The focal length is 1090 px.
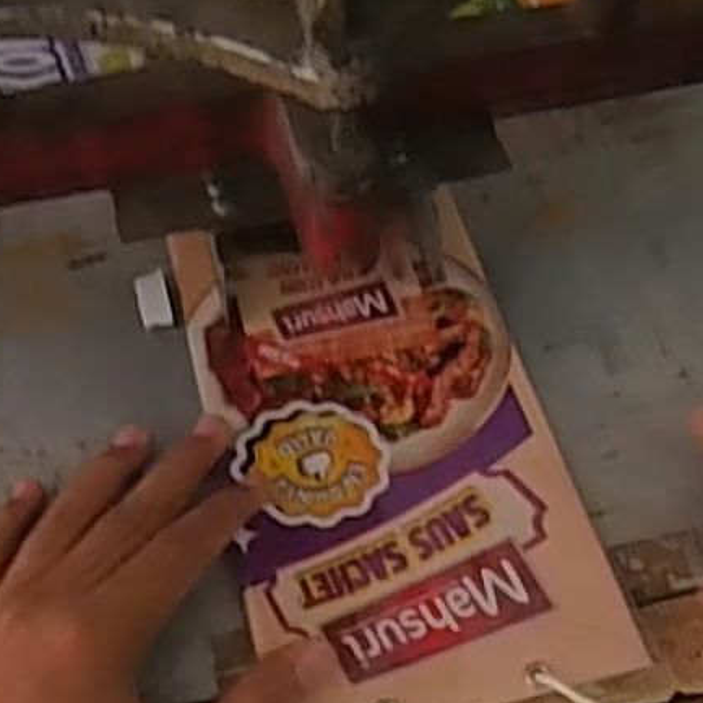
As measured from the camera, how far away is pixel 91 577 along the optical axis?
33.3 cm

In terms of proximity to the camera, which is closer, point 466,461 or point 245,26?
point 245,26

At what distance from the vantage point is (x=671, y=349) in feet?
1.436

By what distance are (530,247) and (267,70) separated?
0.173m

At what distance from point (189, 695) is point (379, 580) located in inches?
2.96

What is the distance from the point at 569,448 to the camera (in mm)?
407

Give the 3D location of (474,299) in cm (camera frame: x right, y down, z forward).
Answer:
(5.1, -2.1, 45.0)

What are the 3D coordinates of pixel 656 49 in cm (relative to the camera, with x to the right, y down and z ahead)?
(11.8, -11.7, 43.3)

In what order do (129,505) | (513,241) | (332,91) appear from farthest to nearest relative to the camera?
(513,241) > (129,505) > (332,91)

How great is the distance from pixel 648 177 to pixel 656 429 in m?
0.131

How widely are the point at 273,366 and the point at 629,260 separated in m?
0.157

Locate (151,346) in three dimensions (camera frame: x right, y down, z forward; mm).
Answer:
(-80, -2, 437)

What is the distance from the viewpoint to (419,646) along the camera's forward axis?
1.175 feet

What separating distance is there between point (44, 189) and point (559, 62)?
201mm

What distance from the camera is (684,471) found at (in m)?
0.404

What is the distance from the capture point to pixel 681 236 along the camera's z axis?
1.538 ft

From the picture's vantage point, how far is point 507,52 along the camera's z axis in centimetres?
42.1

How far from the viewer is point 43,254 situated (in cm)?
47.0

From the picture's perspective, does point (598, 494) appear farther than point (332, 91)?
Yes

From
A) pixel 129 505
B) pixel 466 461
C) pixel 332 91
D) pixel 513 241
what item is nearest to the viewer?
pixel 332 91

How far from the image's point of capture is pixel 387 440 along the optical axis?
408 mm

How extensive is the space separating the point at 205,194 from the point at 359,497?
13.8cm

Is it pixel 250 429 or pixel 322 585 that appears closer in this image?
pixel 322 585
